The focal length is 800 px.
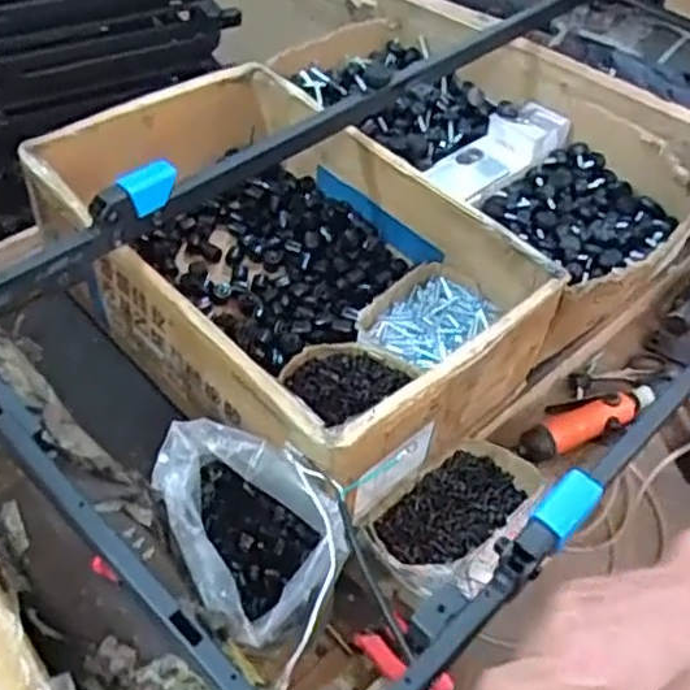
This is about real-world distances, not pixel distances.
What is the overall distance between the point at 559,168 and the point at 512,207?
0.389 feet

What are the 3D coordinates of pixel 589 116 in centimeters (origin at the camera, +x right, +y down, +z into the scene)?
(35.0, -32.8, 114.0)

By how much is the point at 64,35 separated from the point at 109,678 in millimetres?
1443

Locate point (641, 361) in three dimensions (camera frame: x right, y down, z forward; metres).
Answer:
(0.391, 0.022, 1.053)

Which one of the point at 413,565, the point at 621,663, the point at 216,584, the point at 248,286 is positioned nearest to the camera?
the point at 621,663

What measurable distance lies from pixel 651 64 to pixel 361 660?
923 mm

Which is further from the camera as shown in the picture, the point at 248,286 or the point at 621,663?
the point at 248,286

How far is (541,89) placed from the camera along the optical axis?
122.7cm

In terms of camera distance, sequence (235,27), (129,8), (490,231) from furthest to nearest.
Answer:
(235,27), (129,8), (490,231)

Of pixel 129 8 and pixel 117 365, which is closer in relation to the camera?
pixel 117 365

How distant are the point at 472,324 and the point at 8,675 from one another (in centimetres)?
60.0

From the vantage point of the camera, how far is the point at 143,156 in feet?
3.283

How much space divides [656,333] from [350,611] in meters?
0.589

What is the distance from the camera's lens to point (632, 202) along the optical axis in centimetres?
109.6

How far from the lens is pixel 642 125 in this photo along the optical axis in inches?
42.94

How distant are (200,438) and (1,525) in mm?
171

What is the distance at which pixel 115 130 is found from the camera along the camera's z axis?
0.971 metres

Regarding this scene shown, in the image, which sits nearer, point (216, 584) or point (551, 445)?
point (216, 584)

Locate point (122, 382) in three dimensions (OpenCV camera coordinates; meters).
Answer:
(-0.259, 0.044, 0.928)

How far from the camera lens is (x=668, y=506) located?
172.3cm

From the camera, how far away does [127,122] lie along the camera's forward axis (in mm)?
971

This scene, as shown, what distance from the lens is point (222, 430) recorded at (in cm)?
69.0

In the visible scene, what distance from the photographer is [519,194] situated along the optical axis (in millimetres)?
1098
